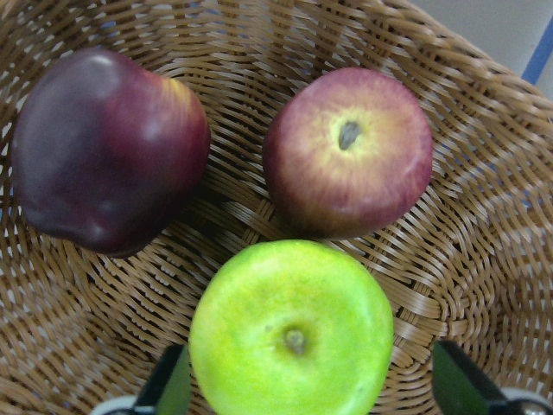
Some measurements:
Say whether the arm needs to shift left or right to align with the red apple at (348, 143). right
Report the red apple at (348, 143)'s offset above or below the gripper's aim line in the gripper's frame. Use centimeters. 8.3 centimetres up
